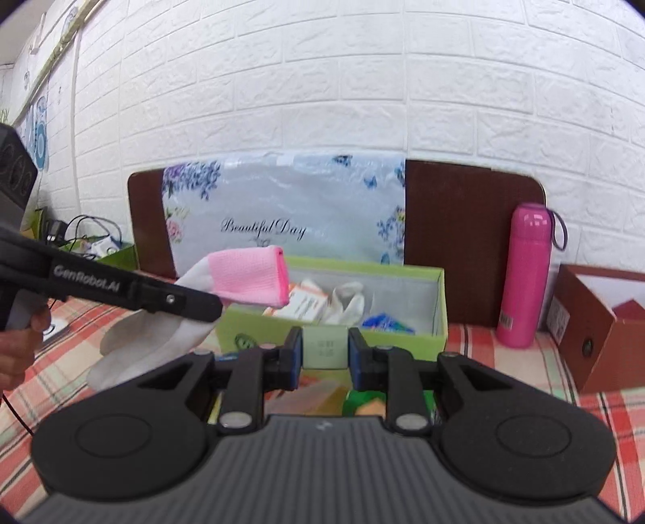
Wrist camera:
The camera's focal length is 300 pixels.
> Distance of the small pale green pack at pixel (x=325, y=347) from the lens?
About 12.2 cm
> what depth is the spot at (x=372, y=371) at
About 9.3 cm
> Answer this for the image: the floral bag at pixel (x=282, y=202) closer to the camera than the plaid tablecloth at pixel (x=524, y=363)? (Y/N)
N
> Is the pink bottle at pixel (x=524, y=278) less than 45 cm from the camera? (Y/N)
Y
